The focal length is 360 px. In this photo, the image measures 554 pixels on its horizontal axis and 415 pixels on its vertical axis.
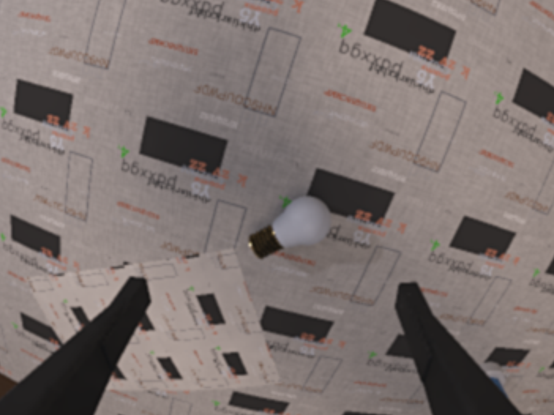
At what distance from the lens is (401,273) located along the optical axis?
1.192 ft

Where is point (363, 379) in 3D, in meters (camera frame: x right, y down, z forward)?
(0.111, 0.228, 0.430)

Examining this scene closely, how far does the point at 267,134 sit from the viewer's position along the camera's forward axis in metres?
0.31

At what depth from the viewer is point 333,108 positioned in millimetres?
300

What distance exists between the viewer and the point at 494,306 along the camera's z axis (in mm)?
382

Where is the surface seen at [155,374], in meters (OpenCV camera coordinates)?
(-0.166, 0.230, 0.441)

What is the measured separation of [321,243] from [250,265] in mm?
75

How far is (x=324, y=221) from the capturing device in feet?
0.99

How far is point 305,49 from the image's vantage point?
28.1 centimetres

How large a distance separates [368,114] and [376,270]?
16.1 cm

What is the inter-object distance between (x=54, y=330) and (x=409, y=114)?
20.38 inches

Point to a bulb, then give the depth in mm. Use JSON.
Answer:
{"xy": [292, 228], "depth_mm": 302}

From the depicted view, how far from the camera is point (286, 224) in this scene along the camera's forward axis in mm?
306

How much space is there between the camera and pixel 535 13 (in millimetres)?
250
